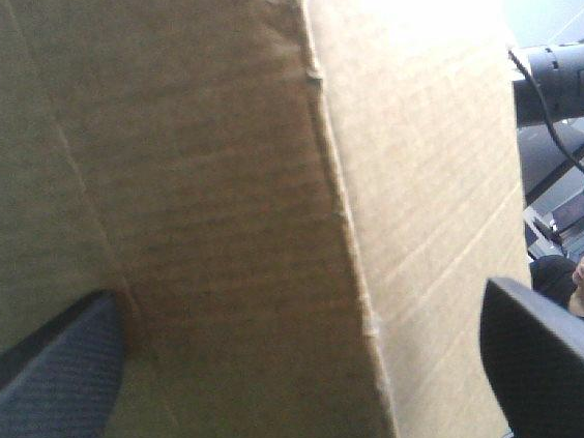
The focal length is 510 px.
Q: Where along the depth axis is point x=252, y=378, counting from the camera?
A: The depth is 11.9 cm.
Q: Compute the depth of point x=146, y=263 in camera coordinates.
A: It's about 11.5 cm away.
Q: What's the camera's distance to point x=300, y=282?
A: Close to 10.8 cm.
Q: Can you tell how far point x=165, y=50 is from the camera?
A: It's 9.8 cm away.
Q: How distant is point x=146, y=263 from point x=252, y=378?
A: Best guess: 3.5 cm.
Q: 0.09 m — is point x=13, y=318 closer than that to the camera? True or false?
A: false
